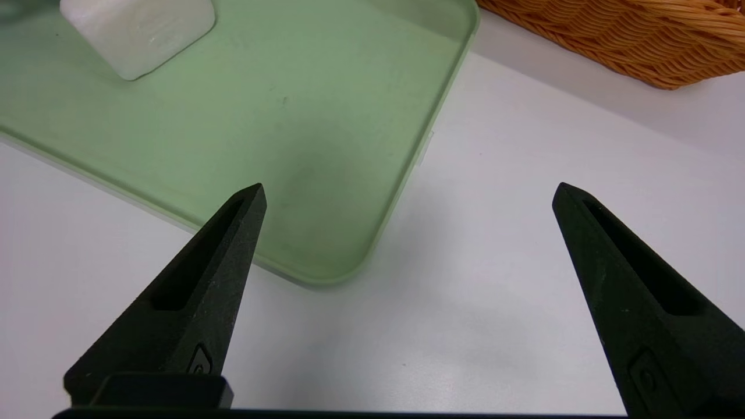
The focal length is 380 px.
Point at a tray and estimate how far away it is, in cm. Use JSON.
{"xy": [293, 103], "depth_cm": 28.0}
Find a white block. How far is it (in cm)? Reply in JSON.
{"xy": [138, 31], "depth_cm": 24.8}
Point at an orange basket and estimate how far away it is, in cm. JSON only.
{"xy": [668, 41], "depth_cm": 25.2}
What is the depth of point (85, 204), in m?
0.25
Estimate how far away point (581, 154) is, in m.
0.28
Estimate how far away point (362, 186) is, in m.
0.26
